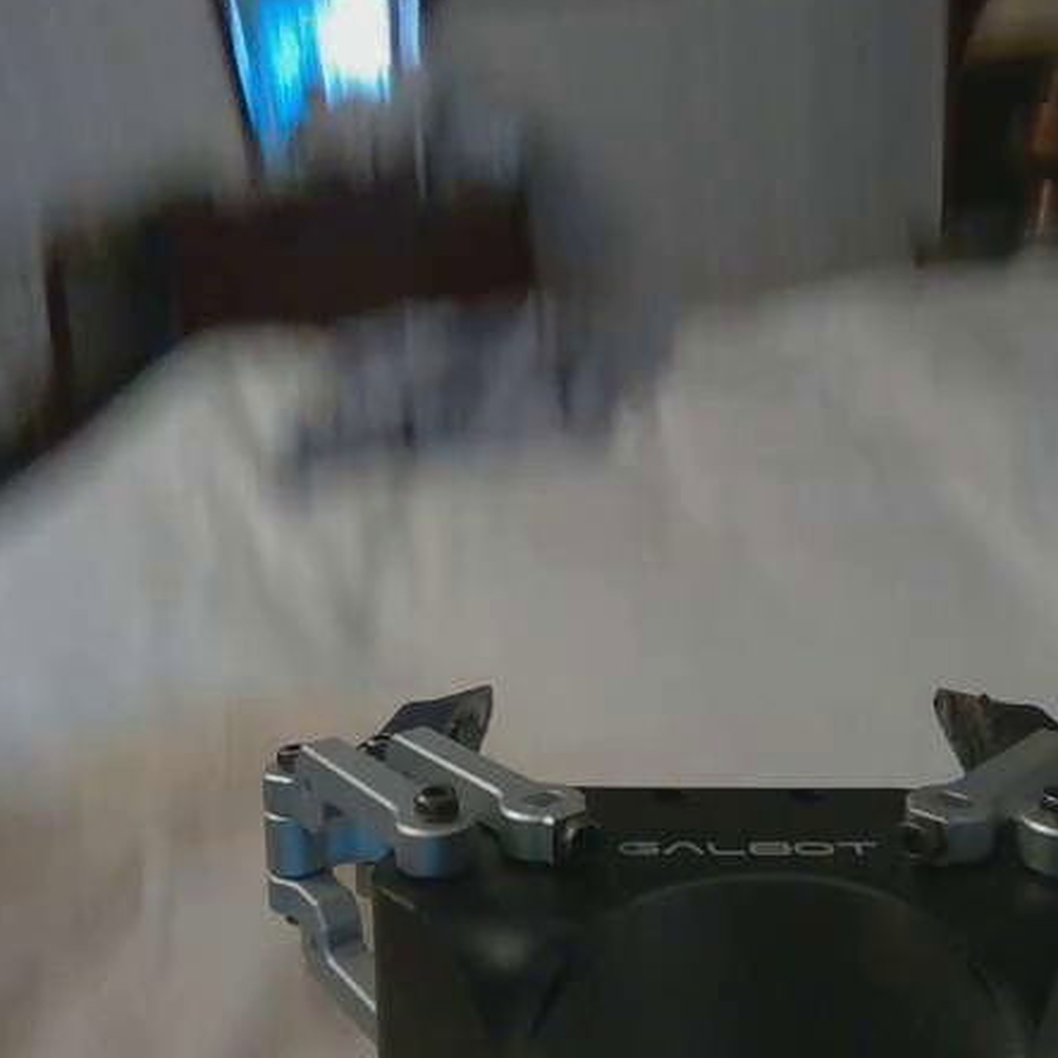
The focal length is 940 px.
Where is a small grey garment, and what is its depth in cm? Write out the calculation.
Location: (438, 378)
Edge pixels: (329, 392), (605, 361)
Span in the image = sqrt((605 - 329)^2 + (392 - 361)^2) = 278 px
Actual span ≈ 37.8 cm
Depth = focal length * actual span / span in the image = 940 * 37.8 / 278 = 127.8 cm
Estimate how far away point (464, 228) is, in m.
2.95
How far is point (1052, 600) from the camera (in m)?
0.69
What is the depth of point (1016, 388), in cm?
98.4
